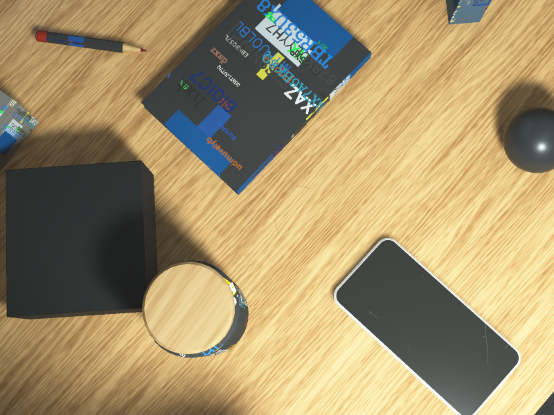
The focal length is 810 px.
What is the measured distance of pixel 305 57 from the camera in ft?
2.35

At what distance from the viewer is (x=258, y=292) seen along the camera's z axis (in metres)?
0.70

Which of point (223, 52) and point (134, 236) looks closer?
point (134, 236)

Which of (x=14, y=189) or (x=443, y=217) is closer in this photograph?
(x=14, y=189)

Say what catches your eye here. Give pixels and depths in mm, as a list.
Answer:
- book [255,84]: 713 mm
- phone [426,328]: 680 mm
- pencil [86,42]: 730 mm
- jar [194,310]: 566 mm

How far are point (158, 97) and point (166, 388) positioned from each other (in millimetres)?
252

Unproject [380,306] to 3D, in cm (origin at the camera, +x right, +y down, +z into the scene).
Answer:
(8.7, 8.4, 68.4)

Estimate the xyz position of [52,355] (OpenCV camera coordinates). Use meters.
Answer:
(-0.192, 0.127, 0.693)

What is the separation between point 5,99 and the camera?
2.170 ft

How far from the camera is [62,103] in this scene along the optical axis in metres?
0.73

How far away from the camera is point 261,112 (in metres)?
0.71

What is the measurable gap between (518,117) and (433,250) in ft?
0.43

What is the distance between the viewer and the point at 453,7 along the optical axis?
0.71 m

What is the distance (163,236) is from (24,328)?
0.14 metres

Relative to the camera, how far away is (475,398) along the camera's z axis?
2.195 feet

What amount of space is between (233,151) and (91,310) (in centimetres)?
18.2

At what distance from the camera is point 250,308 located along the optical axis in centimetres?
69.5
